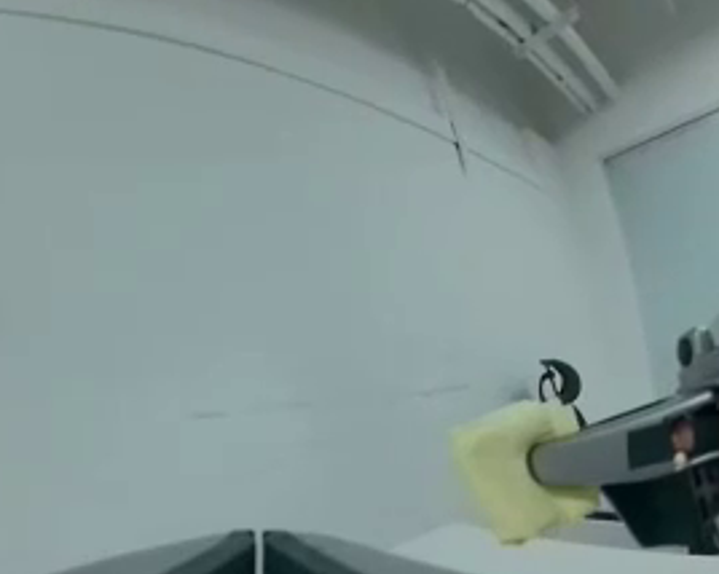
Q: At which pixel can you see the cloth, and how far away, in centimeters? It may not be in the frame, in which case answer "can't see it".
A: (508, 470), 21.9 centimetres
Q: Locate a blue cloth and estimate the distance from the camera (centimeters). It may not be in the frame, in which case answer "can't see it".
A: can't see it
